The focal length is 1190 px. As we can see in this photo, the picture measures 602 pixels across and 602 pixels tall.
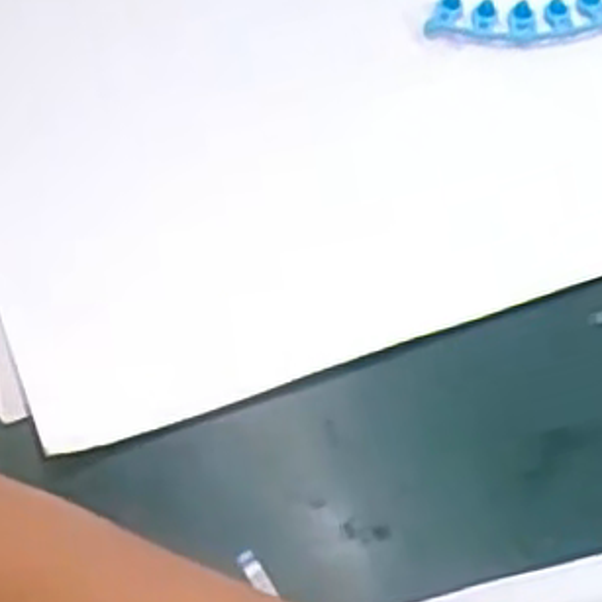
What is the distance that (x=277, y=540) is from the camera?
0.466 metres

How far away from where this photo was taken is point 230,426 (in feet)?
1.610

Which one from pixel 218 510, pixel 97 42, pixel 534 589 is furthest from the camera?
pixel 97 42

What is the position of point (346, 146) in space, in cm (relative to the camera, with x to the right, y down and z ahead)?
(4.9, -16.7, 130.2)

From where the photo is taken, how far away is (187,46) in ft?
3.864

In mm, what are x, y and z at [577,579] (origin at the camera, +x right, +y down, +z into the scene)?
(96, 97, 413)

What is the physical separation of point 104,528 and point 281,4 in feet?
2.725

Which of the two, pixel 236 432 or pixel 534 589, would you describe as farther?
pixel 236 432

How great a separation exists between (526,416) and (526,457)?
0.057ft

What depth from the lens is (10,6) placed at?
114.9 cm

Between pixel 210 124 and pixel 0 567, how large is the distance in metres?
0.963

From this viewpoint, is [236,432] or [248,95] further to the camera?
[248,95]

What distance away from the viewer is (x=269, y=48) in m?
1.228

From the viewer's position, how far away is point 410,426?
479mm

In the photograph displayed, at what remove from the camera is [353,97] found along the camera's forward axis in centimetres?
126.5

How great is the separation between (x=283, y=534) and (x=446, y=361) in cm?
9.6

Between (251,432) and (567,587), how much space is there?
0.144 meters

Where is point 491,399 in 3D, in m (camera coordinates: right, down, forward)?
(0.077, 0.040, 0.486)

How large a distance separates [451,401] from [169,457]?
118mm

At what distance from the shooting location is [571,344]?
19.54 inches

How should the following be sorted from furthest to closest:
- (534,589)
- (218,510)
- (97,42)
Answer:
1. (97,42)
2. (218,510)
3. (534,589)

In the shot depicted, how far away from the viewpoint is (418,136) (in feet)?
4.328

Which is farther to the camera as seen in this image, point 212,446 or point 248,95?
point 248,95
